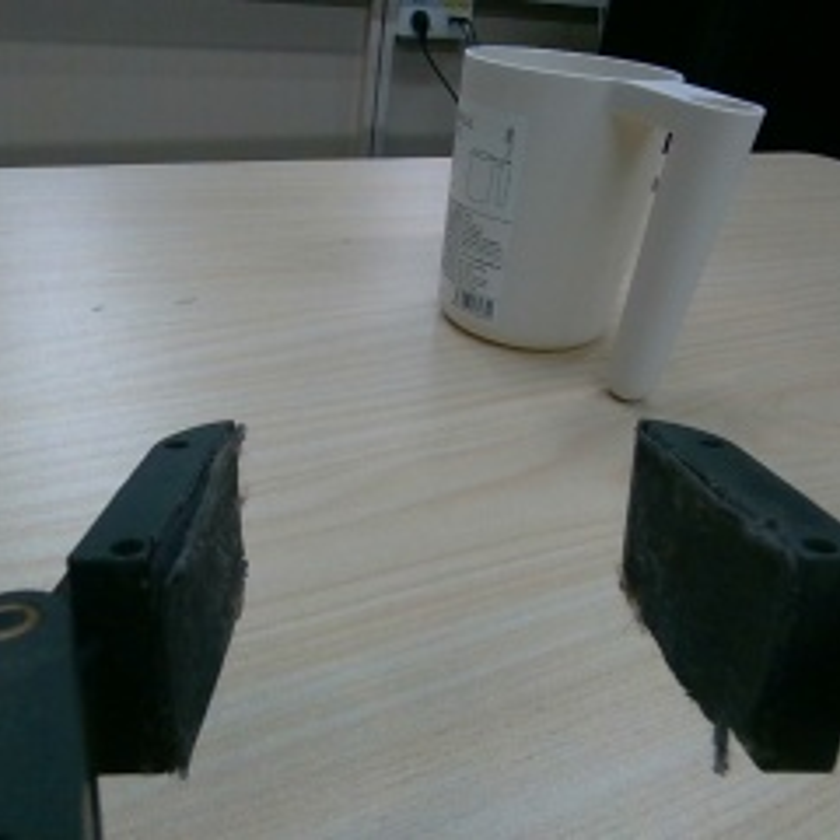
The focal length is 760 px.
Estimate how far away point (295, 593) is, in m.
0.166
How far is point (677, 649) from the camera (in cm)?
8.8
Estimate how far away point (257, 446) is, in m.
0.212
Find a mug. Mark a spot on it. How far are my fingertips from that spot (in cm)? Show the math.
Where the fingertips would meet: at (442, 462), depth ≈ 11.2 cm
Mug: at (600, 148), depth ≈ 23.5 cm
Forward = object depth - fingertip depth = 23.5 - 11.2 = 12.3 cm
Right of the fingertips ≈ 6.1 cm
Down from the fingertips ≈ -9.0 cm
Straight-line distance = √(forward² + right² + down²) = √(12.3² + 6.1² + (-9.0)²) = 16.4 cm
